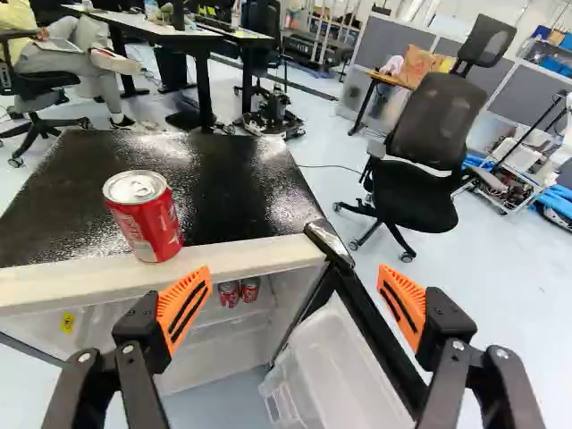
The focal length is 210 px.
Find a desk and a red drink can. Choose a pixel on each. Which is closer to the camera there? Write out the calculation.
Desk: at (161, 31), depth ≈ 128.3 cm
Red drink can: at (147, 220), depth ≈ 21.8 cm
Compare the depths: 21.8 < 128.3
Closer to the camera: red drink can
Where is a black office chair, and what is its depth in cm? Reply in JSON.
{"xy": [430, 124], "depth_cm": 117.1}
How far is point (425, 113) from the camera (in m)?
1.15
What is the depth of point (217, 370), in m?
0.78
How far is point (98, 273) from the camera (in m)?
0.24
